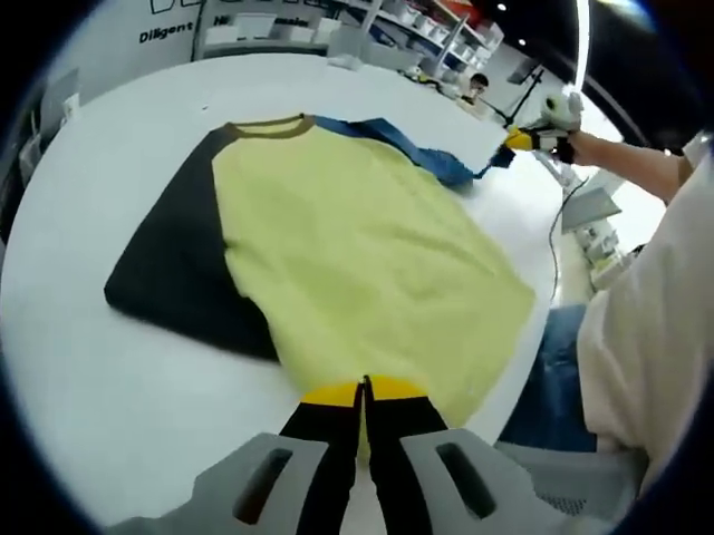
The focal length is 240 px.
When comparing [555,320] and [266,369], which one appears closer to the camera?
[266,369]

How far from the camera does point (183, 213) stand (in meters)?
0.164

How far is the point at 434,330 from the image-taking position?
0.195 meters

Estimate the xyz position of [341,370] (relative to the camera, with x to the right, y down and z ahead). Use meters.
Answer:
(-0.013, 0.069, 0.148)

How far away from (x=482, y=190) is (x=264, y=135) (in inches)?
15.23

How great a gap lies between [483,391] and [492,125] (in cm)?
153.6

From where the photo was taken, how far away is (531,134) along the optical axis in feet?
0.887

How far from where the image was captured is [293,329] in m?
0.151

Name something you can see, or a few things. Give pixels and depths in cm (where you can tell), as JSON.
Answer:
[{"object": "blue sleeve", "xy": [407, 143], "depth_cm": 34.8}, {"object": "yellow shirt", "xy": [357, 245], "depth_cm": 21.3}, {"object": "brown collar", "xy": [273, 125], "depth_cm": 27.6}, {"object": "white table", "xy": [133, 123]}]

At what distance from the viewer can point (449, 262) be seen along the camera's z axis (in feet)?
0.809

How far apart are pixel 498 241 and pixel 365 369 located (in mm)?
281

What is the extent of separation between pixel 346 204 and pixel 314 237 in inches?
2.32

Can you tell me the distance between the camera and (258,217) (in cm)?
19.0

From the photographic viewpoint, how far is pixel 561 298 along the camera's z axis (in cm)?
32.4

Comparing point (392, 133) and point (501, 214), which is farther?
point (501, 214)

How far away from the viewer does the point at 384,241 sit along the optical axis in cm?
22.9

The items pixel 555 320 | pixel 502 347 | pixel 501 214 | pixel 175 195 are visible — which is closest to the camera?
pixel 175 195

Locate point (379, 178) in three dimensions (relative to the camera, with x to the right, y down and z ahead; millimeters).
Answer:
(23, -111, 281)
